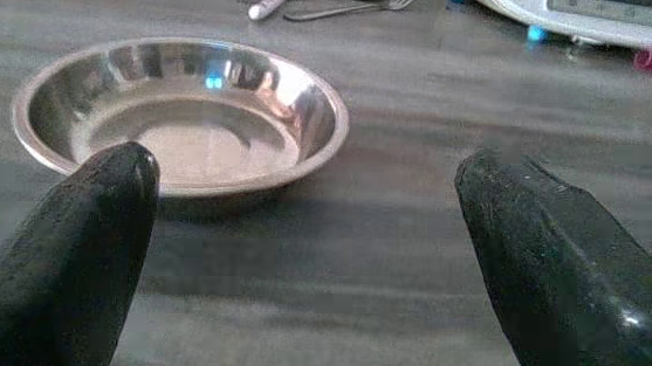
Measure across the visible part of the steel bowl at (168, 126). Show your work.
True size ≈ 12.8 cm
Edge pixels: (13, 126), (348, 126)
Apparent size = 348 - 13 = 335 px
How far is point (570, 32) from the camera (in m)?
0.438
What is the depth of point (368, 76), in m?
0.333
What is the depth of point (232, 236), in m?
0.180
